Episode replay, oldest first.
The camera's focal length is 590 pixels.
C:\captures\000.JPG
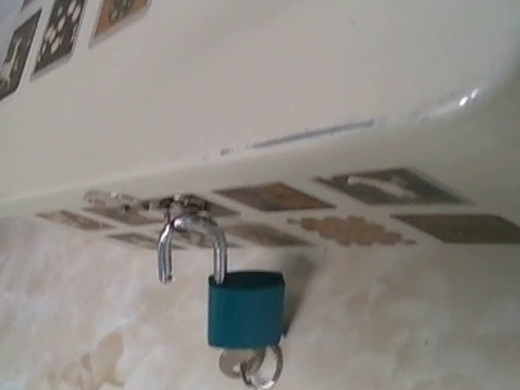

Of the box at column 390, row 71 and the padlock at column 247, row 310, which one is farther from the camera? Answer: the padlock
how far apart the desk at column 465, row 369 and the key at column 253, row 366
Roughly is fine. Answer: 8 centimetres
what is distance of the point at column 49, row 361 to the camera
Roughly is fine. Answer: 32 centimetres
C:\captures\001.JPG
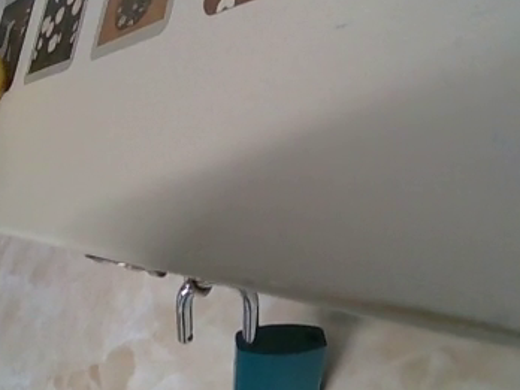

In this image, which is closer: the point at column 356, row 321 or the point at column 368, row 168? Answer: the point at column 368, row 168
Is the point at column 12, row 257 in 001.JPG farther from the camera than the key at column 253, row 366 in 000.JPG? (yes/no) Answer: yes
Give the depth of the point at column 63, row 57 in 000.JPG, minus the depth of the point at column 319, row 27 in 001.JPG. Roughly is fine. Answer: 11 centimetres
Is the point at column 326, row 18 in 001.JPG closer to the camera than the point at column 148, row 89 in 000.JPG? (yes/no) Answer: yes
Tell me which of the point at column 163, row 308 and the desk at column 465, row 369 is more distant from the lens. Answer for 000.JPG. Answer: the point at column 163, row 308
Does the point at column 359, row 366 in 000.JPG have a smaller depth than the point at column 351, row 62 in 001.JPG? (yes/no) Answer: no
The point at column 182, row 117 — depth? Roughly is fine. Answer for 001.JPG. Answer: 11 centimetres
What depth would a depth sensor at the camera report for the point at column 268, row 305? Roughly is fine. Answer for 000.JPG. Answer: 19 centimetres
